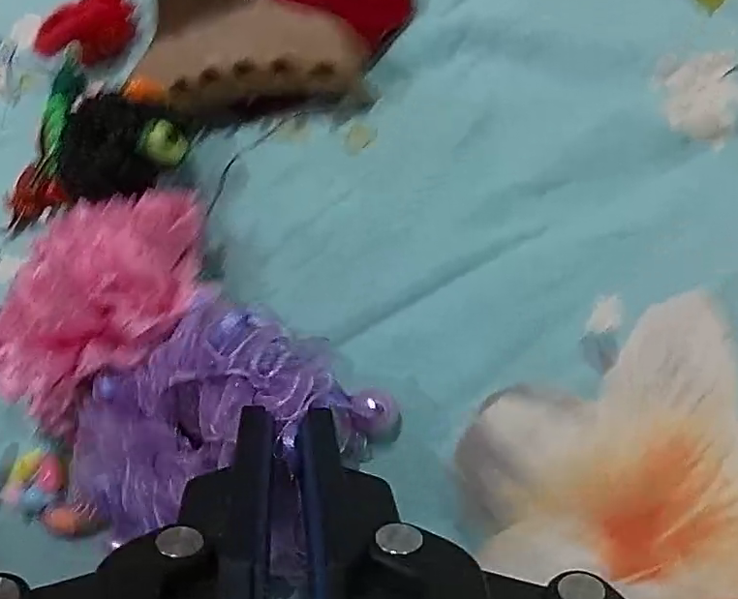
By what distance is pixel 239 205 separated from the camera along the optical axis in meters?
0.200

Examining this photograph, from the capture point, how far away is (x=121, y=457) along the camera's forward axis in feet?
0.441

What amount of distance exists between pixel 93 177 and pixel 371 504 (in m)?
0.154

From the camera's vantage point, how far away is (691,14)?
0.573ft

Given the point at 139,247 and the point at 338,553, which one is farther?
the point at 139,247

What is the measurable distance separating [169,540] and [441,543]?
39 millimetres

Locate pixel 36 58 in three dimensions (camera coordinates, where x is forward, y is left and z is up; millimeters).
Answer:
(302, 199, 147)

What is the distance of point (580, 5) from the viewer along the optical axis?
18.9 centimetres

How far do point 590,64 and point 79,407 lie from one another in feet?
0.613

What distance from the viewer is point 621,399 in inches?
5.07

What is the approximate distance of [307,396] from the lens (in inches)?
5.18

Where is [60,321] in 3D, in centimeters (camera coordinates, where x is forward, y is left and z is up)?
(14.6, 8.2, -0.7)

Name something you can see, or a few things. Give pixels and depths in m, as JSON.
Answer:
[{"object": "frilly purple scrunchie", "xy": [190, 430], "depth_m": 0.135}]

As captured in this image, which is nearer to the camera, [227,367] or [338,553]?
[338,553]

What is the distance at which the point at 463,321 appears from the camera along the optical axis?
151 millimetres

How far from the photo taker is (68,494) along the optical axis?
0.531 ft

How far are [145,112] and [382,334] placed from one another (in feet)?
0.374

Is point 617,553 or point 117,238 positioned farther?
point 117,238
